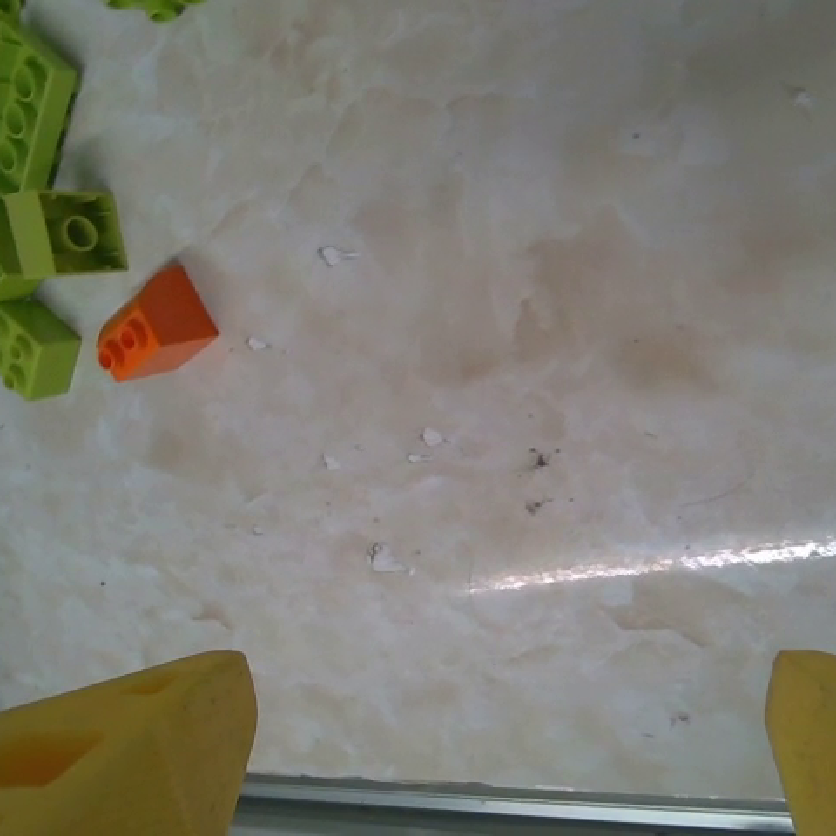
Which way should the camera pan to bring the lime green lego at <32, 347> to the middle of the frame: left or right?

left

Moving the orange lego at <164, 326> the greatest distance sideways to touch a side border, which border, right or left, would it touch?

right

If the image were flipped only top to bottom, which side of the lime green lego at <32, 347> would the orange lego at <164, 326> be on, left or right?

right

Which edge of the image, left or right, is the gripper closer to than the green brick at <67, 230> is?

right

